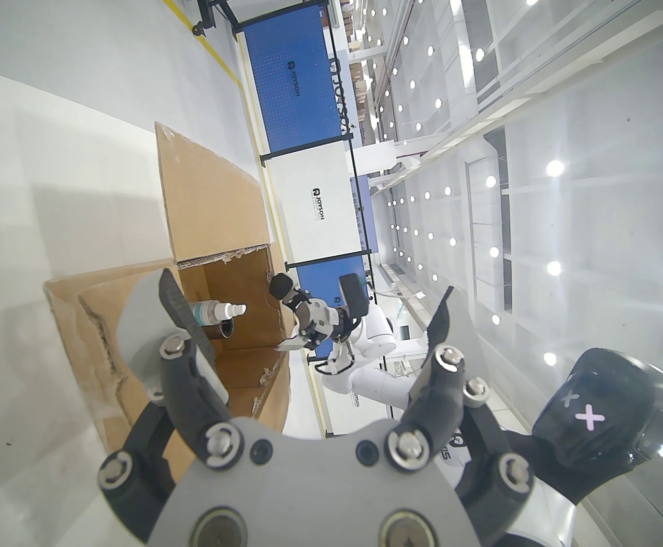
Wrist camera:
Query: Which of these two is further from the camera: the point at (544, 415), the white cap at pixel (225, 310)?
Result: the point at (544, 415)
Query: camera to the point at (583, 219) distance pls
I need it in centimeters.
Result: about 320.2 centimeters
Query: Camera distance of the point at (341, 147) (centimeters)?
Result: about 282.4 centimeters
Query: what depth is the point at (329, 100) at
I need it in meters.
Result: about 2.732 meters
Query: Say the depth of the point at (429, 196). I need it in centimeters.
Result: about 648.5 centimeters
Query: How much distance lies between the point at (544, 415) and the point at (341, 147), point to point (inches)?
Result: about 116.8 inches
